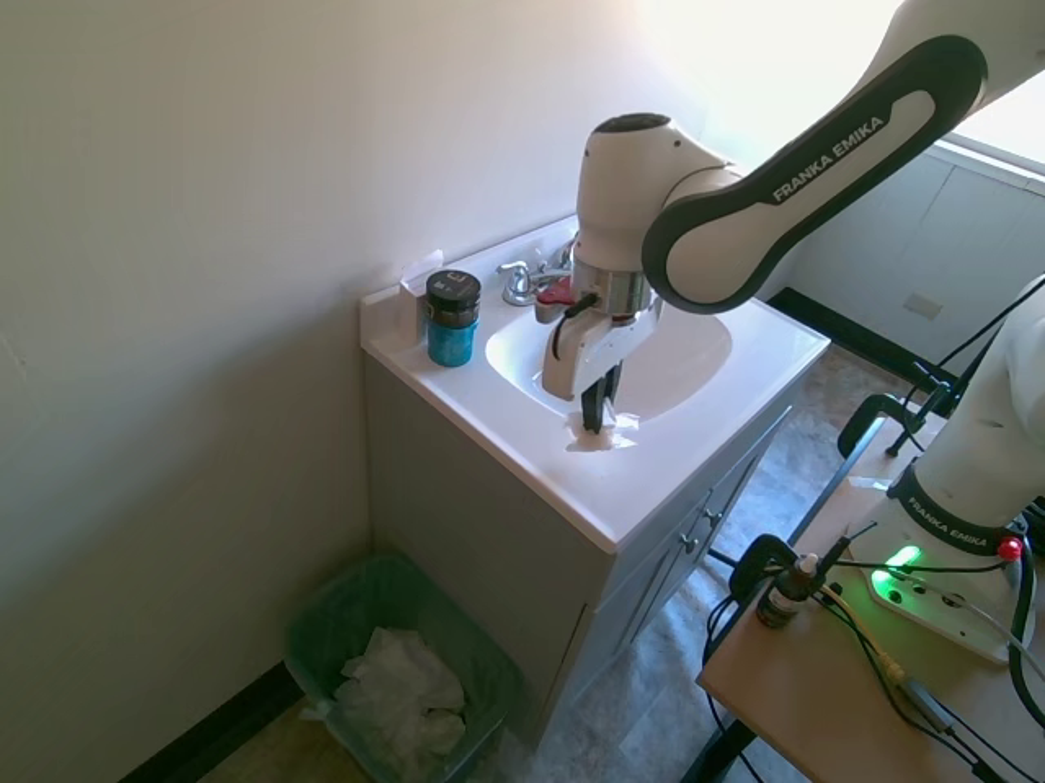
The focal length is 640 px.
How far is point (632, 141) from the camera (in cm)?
55.7
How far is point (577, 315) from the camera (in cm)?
62.1
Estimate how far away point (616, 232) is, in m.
0.597
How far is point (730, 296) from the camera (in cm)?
51.3
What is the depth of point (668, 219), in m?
0.512
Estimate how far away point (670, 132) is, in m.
0.565
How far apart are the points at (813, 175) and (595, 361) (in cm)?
27.4
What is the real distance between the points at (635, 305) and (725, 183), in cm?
14.6
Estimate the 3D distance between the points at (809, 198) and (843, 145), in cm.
4.0
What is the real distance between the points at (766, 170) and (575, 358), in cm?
23.9
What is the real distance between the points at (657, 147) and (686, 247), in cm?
11.7
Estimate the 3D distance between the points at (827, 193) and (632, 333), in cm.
28.2
